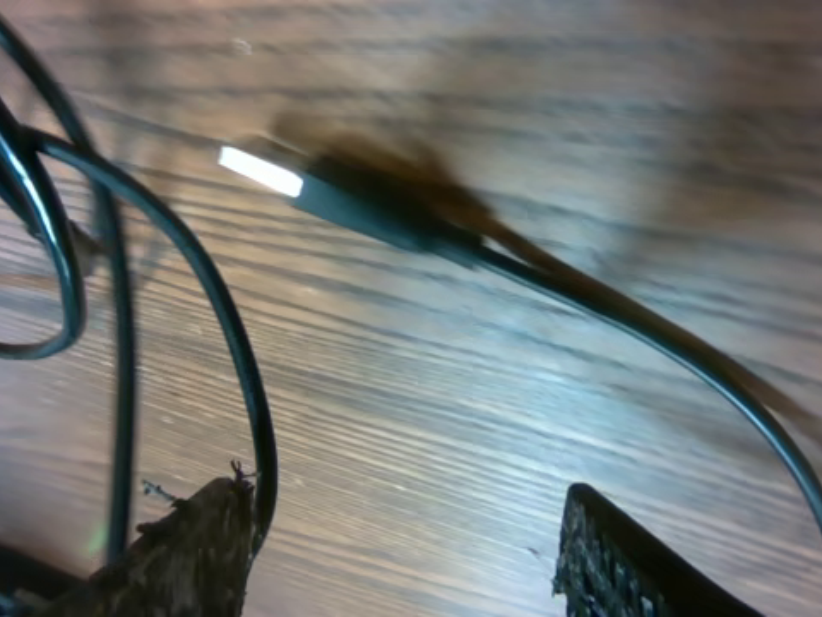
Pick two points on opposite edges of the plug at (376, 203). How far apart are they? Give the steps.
Physical size ≈ 5.8 cm
Opposite edges: (226, 146), (480, 244)
Size in the image = √((480 - 226)² + (244 - 146)²) = 272 px
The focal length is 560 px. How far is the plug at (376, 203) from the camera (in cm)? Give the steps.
Depth = focal length · physical size / size in the image = 560 · 5.8 / 272 = 11.9 cm
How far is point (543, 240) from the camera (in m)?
0.106
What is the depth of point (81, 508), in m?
0.307
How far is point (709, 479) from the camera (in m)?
0.128
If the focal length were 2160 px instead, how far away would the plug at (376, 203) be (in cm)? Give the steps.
Depth = focal length · physical size / size in the image = 2160 · 5.8 / 272 = 46.1 cm
